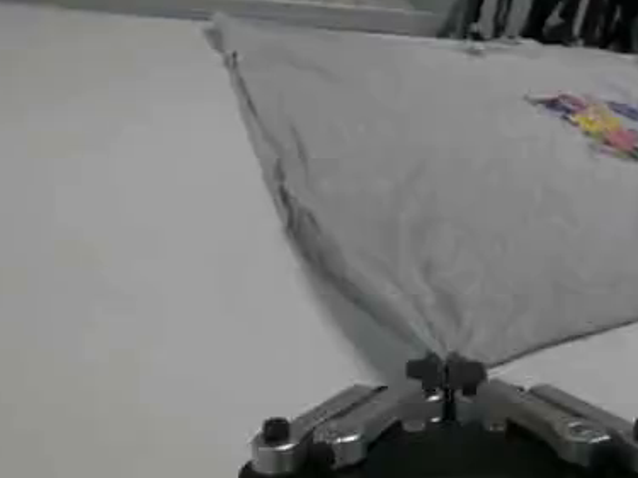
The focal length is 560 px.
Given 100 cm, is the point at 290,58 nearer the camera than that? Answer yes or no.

yes

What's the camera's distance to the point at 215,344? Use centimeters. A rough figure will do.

24 cm

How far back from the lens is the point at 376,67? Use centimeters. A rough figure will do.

55 cm

